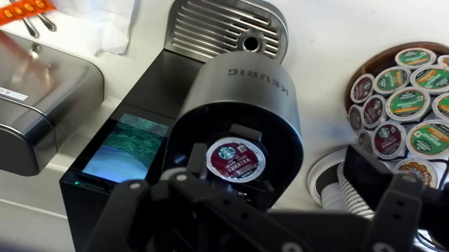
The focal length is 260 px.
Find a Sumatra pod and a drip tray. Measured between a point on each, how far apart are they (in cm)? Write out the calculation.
Sumatra pod: pixel (236, 164), depth ≈ 22.4 cm
Drip tray: pixel (207, 29), depth ≈ 41.4 cm
Offset across the image ≈ 19.4 cm
Depth offset = 41.4 − 22.4 = 19.0 cm
Total distance = √(offset across the image² + depth offset²) = √(19.4² + 19.0²) = 27.2 cm
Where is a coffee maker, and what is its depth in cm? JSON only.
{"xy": [242, 84], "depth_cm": 21.0}
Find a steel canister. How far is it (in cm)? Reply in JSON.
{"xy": [60, 80], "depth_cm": 46.6}
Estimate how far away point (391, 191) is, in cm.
9.8
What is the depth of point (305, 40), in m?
0.447
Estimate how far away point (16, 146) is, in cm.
38.6
